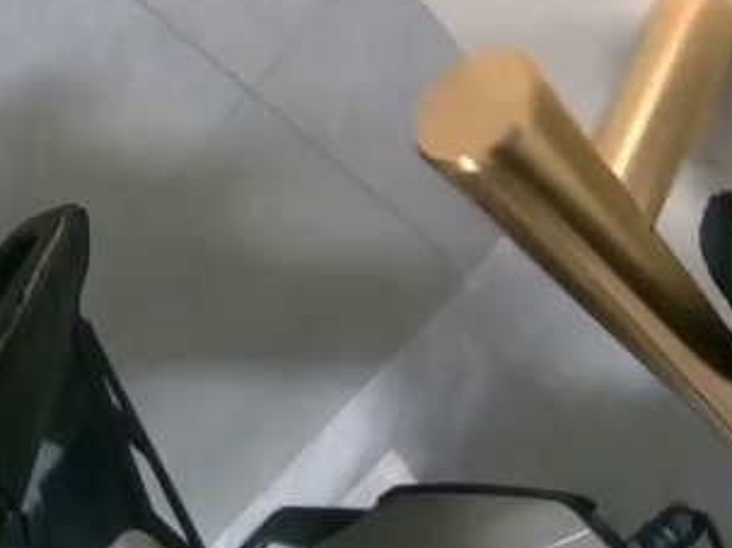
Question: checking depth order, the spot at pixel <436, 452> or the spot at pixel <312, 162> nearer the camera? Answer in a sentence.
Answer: The spot at pixel <312, 162> is closer to the camera.

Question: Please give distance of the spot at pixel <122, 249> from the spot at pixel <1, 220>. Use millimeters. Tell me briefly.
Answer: Straight line: 107 millimetres.

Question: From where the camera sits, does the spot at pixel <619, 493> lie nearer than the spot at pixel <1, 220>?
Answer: No

